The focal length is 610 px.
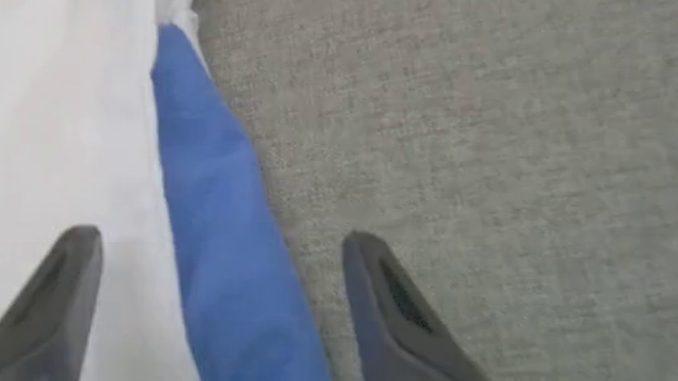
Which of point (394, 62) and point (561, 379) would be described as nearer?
point (561, 379)

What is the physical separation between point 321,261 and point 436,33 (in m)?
0.052

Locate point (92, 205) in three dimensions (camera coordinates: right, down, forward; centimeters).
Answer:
(-4.9, 0.3, 11.6)

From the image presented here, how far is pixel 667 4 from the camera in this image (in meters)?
0.122

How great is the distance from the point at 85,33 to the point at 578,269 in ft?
0.355

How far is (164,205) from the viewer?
0.112m

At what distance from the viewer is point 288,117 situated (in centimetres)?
13.1

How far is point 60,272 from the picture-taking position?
0.087m

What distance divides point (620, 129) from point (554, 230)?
21 mm

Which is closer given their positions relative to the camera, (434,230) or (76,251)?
(76,251)

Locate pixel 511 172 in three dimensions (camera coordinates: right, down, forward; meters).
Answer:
(0.031, -0.003, 0.120)

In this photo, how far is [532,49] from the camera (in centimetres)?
12.5

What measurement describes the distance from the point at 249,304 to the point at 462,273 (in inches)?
1.53

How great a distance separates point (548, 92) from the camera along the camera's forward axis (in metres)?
0.122

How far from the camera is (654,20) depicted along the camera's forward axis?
0.121m

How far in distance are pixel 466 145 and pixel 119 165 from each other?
67 millimetres

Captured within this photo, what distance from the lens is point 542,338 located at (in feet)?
0.369

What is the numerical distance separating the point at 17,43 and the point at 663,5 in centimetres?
13.4

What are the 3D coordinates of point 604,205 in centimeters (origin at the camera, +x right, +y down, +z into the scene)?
(4.4, 0.3, 11.6)

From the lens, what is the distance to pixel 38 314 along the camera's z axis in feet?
0.258
